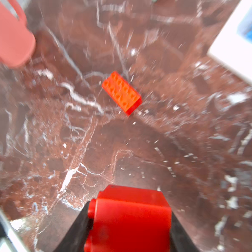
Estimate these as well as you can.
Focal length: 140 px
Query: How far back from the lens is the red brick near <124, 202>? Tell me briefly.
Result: Approximately 7.3 cm.
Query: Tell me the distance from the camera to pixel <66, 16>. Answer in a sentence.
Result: I'd estimate 33.1 cm.
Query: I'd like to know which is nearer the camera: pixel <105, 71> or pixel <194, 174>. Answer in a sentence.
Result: Pixel <194, 174> is nearer.
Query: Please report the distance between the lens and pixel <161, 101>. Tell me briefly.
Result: About 21.8 cm.
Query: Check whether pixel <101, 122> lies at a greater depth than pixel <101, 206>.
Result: Yes
